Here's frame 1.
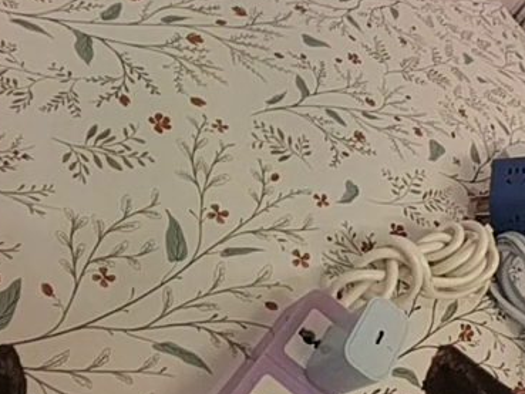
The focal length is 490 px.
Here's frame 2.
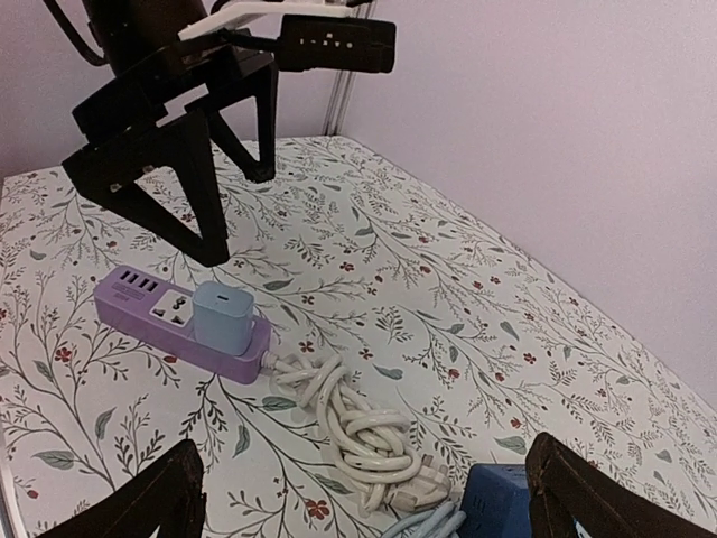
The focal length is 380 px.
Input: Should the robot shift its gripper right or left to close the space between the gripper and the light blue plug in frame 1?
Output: right
